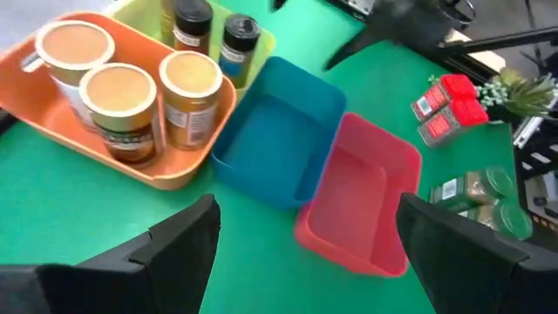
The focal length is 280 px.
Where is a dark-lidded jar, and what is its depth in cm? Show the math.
Location: (241, 36)
Endpoints: (222, 46), (252, 54)
Apparent size = √((252 - 222)² + (54 - 46)²) = 31 px
Actual size ≈ 3.7 cm
Distance from the camera = focal length × actual size / apparent size = 280 × 3.7 / 31 = 33.4 cm
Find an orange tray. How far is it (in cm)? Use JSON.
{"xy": [31, 99], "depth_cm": 29.6}
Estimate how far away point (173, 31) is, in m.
0.38
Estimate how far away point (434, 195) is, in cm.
43.7
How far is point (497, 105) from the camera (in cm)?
53.4
